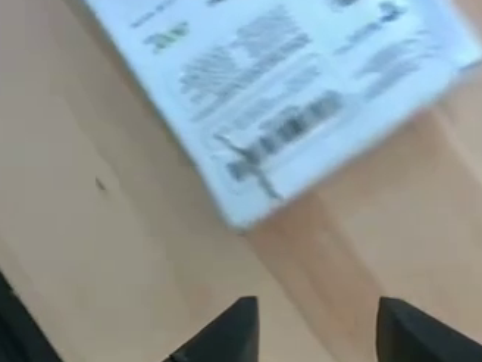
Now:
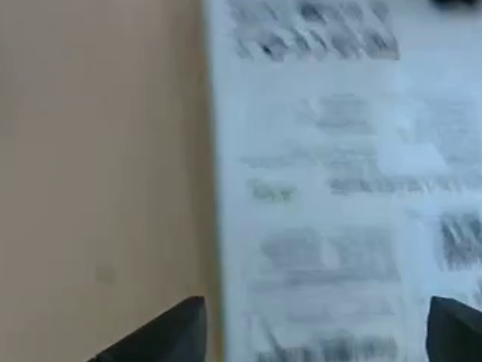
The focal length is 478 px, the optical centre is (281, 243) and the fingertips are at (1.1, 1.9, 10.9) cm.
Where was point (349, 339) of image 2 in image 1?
[294, 111]
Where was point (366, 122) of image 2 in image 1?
out of view
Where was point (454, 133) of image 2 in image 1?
out of view
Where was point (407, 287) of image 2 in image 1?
[319, 43]
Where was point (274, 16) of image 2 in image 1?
out of view
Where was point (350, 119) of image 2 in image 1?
out of view
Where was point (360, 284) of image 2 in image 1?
[279, 64]
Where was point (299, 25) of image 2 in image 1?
out of view
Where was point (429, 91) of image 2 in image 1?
out of view
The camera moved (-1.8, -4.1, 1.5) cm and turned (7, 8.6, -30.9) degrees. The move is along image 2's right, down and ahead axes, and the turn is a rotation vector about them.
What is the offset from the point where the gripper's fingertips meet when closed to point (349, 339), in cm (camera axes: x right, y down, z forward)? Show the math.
In image 1: (294, 111)
Lens distortion: small
With the camera's turn undone = (294, 111) rotated by (-7, -8.6, 30.9) degrees = (275, 176)
Shift in y = 176 - 339 = -163 px
Pixels from centre = 176 - 243 = -67 px
Depth = (focal length * move down - pixels from centre * move ahead) / shift = (478 * (-4.1) - (-67) * 1.5) / (-163) = (-1959.8 - (-100.5)) / (-163) = -1859.3 / (-163) = 11.4 cm
Right of the camera = (x - centre x) * depth / focal length = (349 - 281) * 11.4 / 478 = 1.6 cm
Down from the camera = (y - centre y) * depth / focal length = (339 - 243) * 11.4 / 478 = 2.3 cm
From the fingertips = (right, down, depth) - fingertips = (1.6, 2.3, 11.4) - (1.1, 1.9, 10.9) = (0.5, 0.4, 0.5) cm
Is that point where the fingertips would close? yes
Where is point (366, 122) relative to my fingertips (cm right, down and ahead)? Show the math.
In image 1: out of view, so can't triangulate
Depth: about 12.1 cm
Right of the camera = (x - centre x) * depth / focal length = (366 - 281) * 12.1 / 478 = 2.2 cm
Down from the camera = (y - centre y) * depth / focal length = (122 - 243) * 12.1 / 478 = -3.1 cm
From the fingertips = (right, down, depth) - fingertips = (2.2, -3.1, 12.1) - (1.1, 1.9, 10.9) = (1.1, -5.0, 1.2) cm
Is that point where the fingertips would close? no
